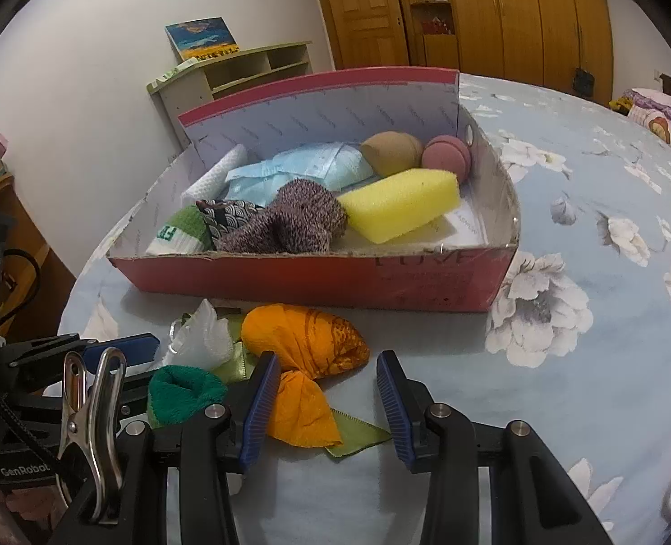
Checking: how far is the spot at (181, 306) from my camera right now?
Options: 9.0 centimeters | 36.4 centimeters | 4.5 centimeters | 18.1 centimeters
18.1 centimeters

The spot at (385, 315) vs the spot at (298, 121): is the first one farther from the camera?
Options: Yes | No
No

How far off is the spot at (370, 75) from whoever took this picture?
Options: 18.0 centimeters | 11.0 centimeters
18.0 centimeters

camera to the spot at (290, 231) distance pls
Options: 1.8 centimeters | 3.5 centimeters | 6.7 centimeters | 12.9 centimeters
12.9 centimeters

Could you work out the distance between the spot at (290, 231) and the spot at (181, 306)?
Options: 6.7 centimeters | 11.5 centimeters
11.5 centimeters

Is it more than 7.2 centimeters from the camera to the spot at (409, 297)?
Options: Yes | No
Yes

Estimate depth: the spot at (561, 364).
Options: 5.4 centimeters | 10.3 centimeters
10.3 centimeters

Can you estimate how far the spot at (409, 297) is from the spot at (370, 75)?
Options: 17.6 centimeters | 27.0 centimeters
17.6 centimeters

